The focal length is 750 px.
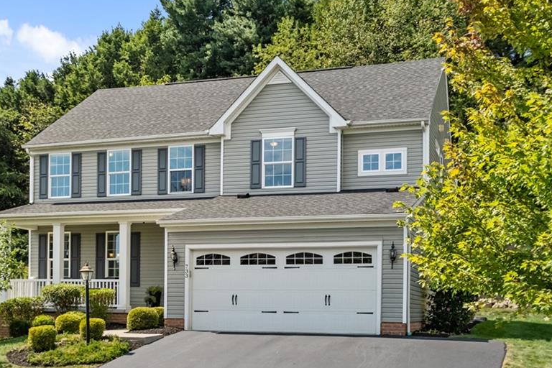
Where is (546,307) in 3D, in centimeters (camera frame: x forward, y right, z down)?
(1132, 402, 184)

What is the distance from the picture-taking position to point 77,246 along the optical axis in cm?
2607

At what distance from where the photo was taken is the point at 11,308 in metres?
22.2

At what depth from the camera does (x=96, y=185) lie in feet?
85.5

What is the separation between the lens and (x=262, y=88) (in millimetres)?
23420

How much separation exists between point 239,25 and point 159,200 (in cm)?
2483

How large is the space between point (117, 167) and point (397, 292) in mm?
11396

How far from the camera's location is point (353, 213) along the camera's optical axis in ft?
63.6

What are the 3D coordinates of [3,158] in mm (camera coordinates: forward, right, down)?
(44383, -16371, -1540)

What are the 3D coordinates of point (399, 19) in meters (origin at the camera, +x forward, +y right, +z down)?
(39.68, 6.41, -8.59)

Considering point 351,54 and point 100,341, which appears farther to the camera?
point 351,54

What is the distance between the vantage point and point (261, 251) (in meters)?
20.6

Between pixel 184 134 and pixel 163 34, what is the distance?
2671 centimetres

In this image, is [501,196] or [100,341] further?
[100,341]

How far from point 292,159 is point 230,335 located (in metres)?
6.13

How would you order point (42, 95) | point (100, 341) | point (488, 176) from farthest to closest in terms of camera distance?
1. point (42, 95)
2. point (100, 341)
3. point (488, 176)

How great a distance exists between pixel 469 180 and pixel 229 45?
118 ft

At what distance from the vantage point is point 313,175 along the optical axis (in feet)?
75.1

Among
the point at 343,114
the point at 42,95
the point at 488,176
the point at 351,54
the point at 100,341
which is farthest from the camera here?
the point at 42,95

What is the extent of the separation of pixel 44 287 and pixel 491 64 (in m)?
15.3

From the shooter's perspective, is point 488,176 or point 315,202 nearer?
point 488,176

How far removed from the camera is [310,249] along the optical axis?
65.7 feet

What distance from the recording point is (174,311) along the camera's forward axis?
20.9 m
